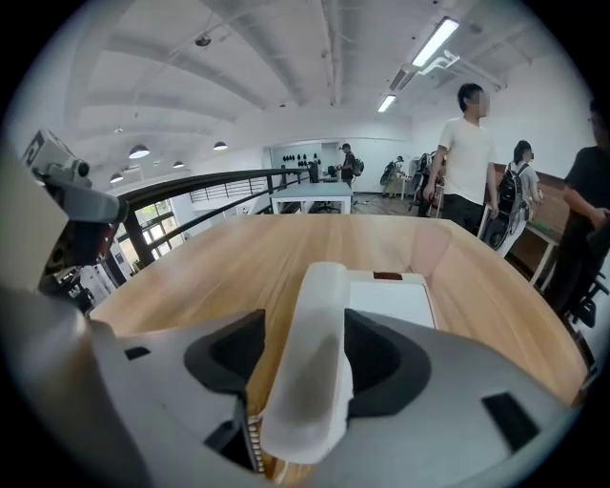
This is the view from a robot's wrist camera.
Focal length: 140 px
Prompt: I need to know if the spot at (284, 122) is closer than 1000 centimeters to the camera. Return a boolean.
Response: True

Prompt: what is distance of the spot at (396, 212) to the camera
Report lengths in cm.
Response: 302.9 centimeters

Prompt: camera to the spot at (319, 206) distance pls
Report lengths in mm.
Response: 3426 millimeters

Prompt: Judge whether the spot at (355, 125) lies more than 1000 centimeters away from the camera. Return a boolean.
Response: False

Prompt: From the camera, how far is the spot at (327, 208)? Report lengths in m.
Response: 3.299 meters

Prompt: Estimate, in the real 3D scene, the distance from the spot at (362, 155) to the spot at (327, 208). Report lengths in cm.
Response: 317.4 centimeters

